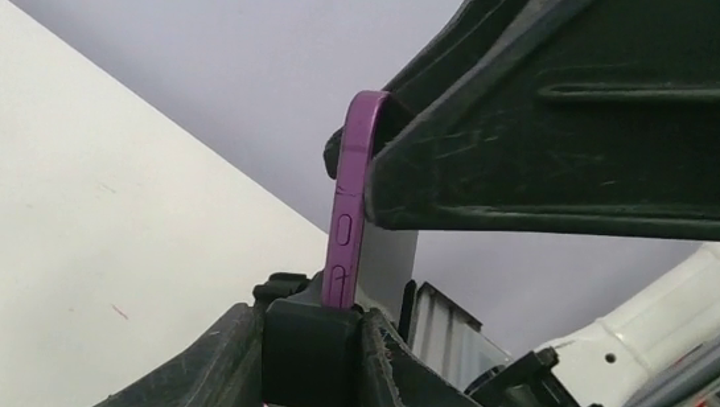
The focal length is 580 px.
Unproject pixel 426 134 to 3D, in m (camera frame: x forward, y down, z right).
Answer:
(0.104, -0.012, 0.011)

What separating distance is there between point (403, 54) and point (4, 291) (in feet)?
1.501

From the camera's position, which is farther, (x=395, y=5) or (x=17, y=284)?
(x=395, y=5)

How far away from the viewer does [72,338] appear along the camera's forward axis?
0.364 metres

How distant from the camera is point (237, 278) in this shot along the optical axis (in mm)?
521

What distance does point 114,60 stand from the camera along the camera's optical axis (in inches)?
27.68

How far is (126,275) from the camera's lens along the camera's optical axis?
17.26 inches

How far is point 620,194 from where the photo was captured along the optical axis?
10.6 centimetres

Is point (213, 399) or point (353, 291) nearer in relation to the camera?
point (213, 399)

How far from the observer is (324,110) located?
0.683 meters

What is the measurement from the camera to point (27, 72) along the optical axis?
22.42 inches

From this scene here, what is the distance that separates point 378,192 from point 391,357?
3.0 cm

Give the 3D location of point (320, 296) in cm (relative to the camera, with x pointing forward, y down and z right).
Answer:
(13.3, 2.2, -0.9)

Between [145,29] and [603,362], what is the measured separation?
0.603 m

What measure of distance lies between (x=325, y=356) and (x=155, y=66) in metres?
0.655

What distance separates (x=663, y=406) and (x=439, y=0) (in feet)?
1.515

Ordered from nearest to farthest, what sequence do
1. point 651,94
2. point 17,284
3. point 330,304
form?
1. point 651,94
2. point 330,304
3. point 17,284

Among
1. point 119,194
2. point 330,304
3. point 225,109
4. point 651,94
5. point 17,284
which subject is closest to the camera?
point 651,94

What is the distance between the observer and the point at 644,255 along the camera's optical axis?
67.0 centimetres

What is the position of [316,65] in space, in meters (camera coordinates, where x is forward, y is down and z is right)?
(0.667, -0.156, -0.051)

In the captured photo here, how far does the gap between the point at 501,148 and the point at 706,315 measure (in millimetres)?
355

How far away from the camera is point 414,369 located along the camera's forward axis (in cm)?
9.6

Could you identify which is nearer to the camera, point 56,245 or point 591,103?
point 591,103
